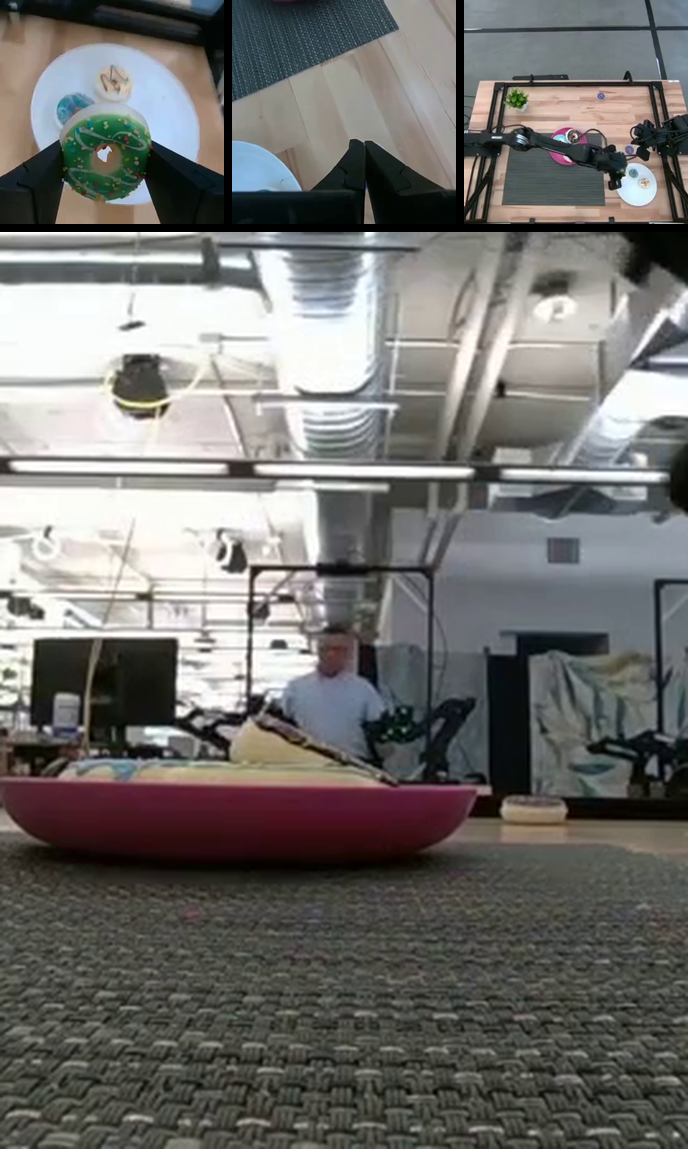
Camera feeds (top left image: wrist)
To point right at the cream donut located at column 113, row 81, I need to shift 0.9 inches right and 0.3 inches up.
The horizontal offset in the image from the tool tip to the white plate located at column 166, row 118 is 3.6 inches right.
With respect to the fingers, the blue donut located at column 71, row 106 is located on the left.
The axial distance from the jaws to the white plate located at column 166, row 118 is 5.6 inches.
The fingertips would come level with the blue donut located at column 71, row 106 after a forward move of 4.8 inches.
